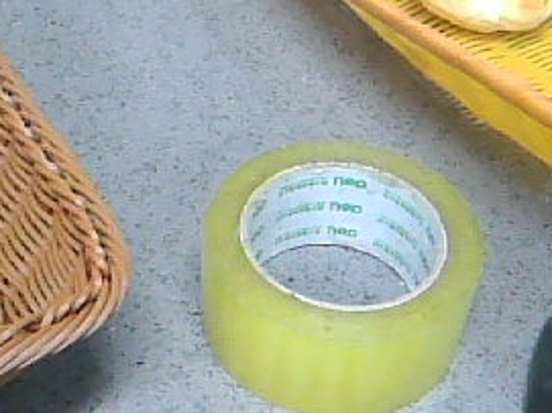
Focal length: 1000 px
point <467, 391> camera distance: 16 inches
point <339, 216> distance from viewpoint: 17 inches
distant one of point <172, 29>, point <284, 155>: point <172, 29>
